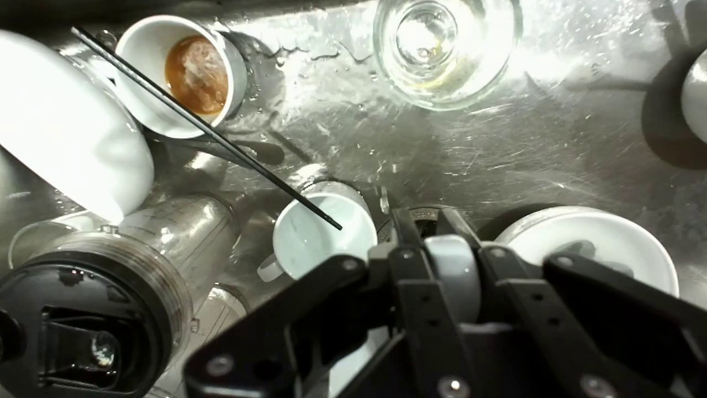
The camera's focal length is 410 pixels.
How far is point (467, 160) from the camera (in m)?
0.38
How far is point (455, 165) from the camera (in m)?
0.39
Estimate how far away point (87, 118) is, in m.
0.27
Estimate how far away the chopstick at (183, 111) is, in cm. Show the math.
True size ≈ 24.0 cm
Opposite edges: (72, 27), (339, 229)
Size in pixels = √((339 − 72)² + (229 − 27)²) = 335 px
Distance = focal length × true size / size in pixels = 410 × 24.0 / 335 = 29.4 cm
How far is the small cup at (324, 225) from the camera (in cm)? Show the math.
True size ≈ 8.4 cm
Opposite edges: (273, 241), (369, 212)
Size in pixels = √((369 − 273)² + (241 − 212)²) = 100 px
Distance = focal length × true size / size in pixels = 410 × 8.4 / 100 = 34.4 cm
